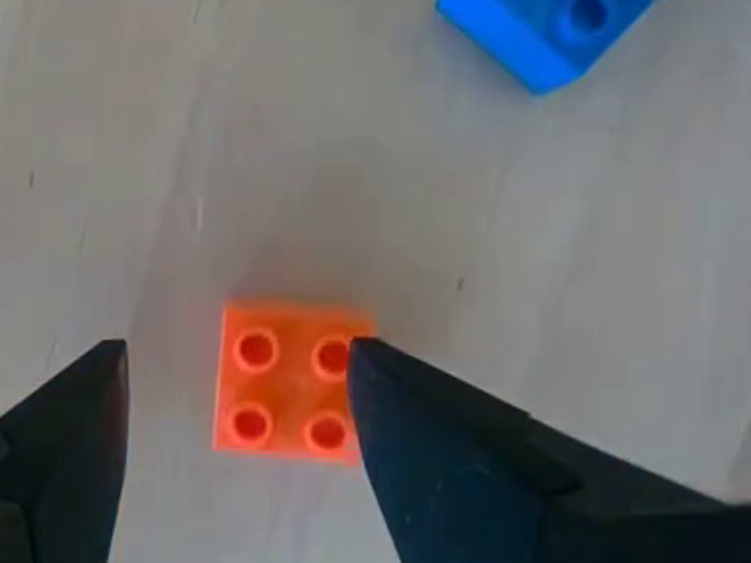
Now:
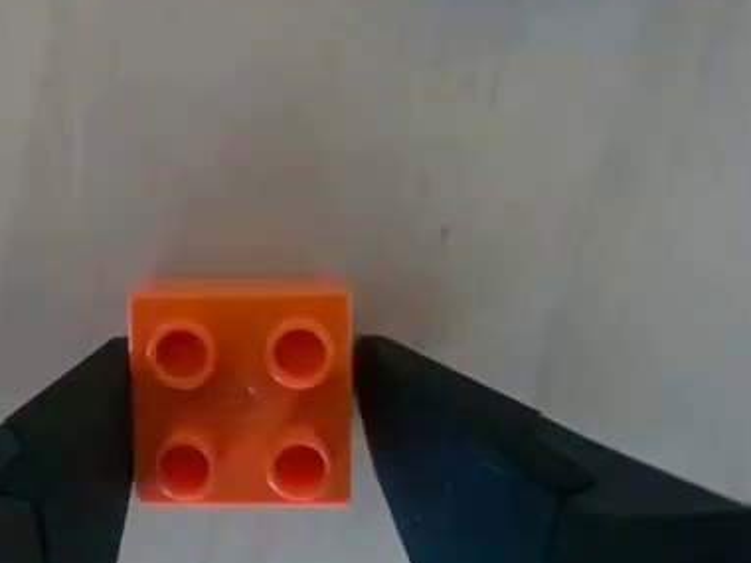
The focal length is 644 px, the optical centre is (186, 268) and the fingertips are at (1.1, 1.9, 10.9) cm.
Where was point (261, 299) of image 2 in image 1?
[315, 319]
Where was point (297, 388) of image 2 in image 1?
[331, 381]
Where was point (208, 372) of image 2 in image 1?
[273, 363]
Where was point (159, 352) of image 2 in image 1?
[241, 347]
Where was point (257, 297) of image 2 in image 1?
[313, 317]
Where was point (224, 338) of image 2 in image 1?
[286, 343]
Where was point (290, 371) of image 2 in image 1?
[328, 369]
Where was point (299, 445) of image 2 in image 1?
[329, 418]
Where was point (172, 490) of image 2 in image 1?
[240, 440]
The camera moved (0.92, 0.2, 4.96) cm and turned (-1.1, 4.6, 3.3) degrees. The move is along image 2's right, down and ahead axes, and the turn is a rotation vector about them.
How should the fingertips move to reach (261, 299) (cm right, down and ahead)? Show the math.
Match in image 1: (315, 319)
Lens distortion: small
Corrected for the turn = (315, 319) rotated by (1.1, -4.6, -3.3) degrees = (264, 300)
Disparity in x = 264 - 261 = 3 px, too small to triangulate
Estimated depth: about 9.2 cm
Right of the camera = (x - centre x) * depth / focal length = (261 - 186) * 9.2 / 644 = 1.1 cm
Down from the camera = (y - centre y) * depth / focal length = (299 - 268) * 9.2 / 644 = 0.4 cm
Offset = (right, down, depth) - fingertips = (1.1, 0.4, 9.2) - (1.1, 1.9, 10.9) = (0.0, -1.5, -1.7) cm
Would the fingertips close on that exact spot? no
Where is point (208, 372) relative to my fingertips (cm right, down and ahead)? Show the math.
Match in image 1: (273, 363)
Lens distortion: small
Corrected for the turn = (273, 363) rotated by (1.1, -4.6, -3.3) degrees = (226, 346)
Disparity in y = 346 - 372 = -26 px
Pixels from centre = 346 - 268 = 78 px
Depth = (focal length * move down - pixels from centre * move ahead) / disparity = (644 * 0.2 - 78 * 4.96) / (-26) = (128.8 - 386.88) / (-26) = -258.08 / (-26) = 9.9 cm
Right of the camera = (x - centre x) * depth / focal length = (208 - 186) * 9.9 / 644 = 0.3 cm
Down from the camera = (y - centre y) * depth / focal length = (372 - 268) * 9.9 / 644 = 1.6 cm
Offset = (right, down, depth) - fingertips = (0.3, 1.6, 9.9) - (1.1, 1.9, 10.9) = (-0.8, -0.3, -1.0) cm
Would the fingertips close on that exact spot? yes
